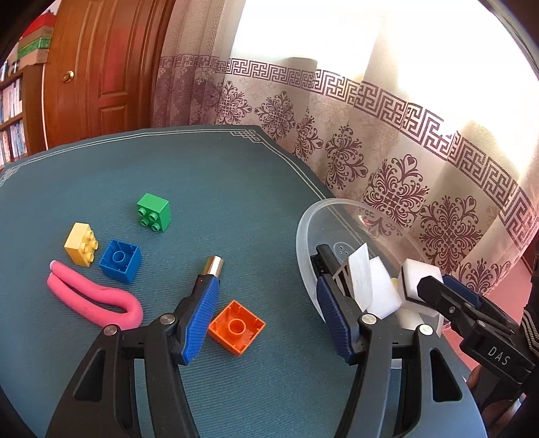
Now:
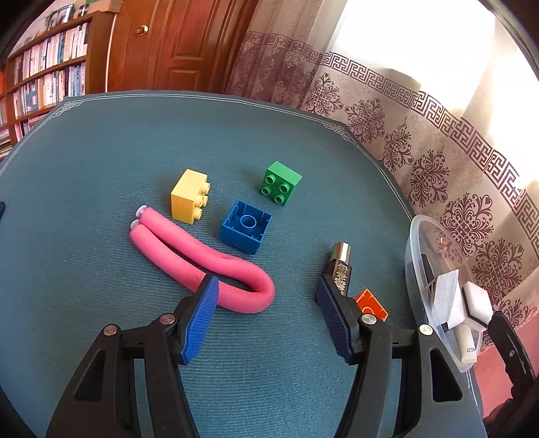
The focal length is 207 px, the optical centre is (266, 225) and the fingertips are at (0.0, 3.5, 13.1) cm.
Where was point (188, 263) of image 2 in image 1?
[82, 298]
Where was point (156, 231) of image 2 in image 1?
[62, 278]
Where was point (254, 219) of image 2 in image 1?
[123, 253]
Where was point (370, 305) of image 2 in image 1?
[240, 315]
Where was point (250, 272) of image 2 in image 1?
[119, 297]
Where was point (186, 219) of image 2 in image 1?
[83, 263]
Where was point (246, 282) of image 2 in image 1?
[120, 307]
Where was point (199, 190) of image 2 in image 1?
[83, 239]
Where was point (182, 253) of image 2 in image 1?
[78, 291]
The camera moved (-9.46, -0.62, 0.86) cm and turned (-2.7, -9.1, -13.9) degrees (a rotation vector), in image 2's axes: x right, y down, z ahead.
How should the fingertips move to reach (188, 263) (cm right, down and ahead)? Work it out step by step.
Match in image 1: (82, 298)
Lens distortion: too large to triangulate
Depth by eye ~ 13.1 cm
Right of the camera ~ -5.2 cm
Down from the camera ~ 2.6 cm
From the fingertips = (right, down, depth) - fingertips = (-5.2, 2.6, 13.1) - (0.0, 3.5, 13.1) = (-5.2, -0.9, 0.0) cm
Would closing now pinch that exact spot? no
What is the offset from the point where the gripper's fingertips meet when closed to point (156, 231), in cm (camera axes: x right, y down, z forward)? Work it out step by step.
Match in image 1: (62, 278)
Lens distortion: too large to triangulate
Depth by eye ~ 13.6 cm
Right of the camera ~ -8.0 cm
Down from the camera ~ 0.5 cm
From the fingertips = (right, down, depth) - fingertips = (-8.0, 0.5, 13.6) - (0.0, 3.5, 13.1) = (-8.0, -3.0, 0.5) cm
Would closing now pinch that exact spot? no
